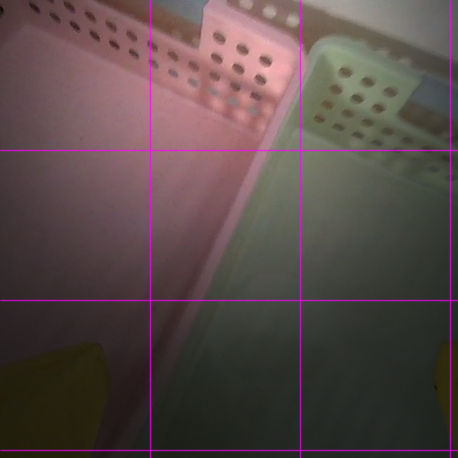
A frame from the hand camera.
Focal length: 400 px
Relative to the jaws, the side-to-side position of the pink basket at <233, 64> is 0.8 in left.
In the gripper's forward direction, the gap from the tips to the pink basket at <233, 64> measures 7.2 in.
